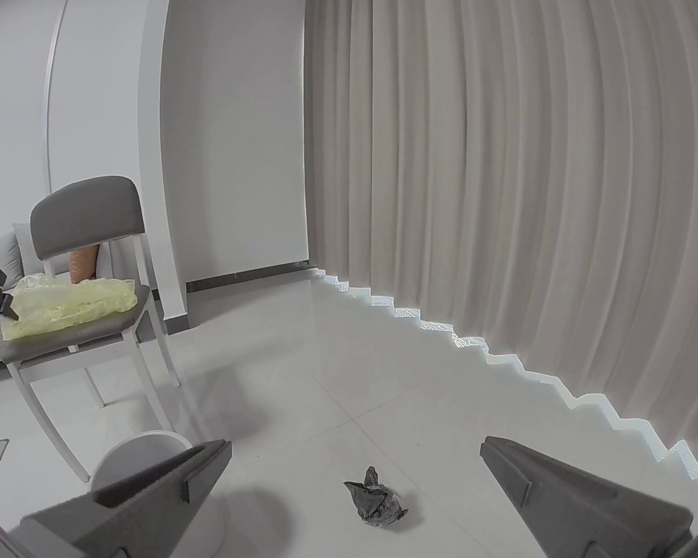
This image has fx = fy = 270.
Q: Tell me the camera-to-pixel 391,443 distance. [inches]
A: ~26.6 inches
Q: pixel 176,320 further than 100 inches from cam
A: no
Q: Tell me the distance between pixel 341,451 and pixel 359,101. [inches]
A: ~72.3 inches
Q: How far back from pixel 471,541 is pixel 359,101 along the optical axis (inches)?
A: ~46.2 inches
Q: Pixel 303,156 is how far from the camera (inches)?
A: ~89.8 inches
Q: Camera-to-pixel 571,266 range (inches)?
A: ~29.5 inches
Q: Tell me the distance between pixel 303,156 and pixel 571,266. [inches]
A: ~85.4 inches
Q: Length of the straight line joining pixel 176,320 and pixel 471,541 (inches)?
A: ~62.9 inches
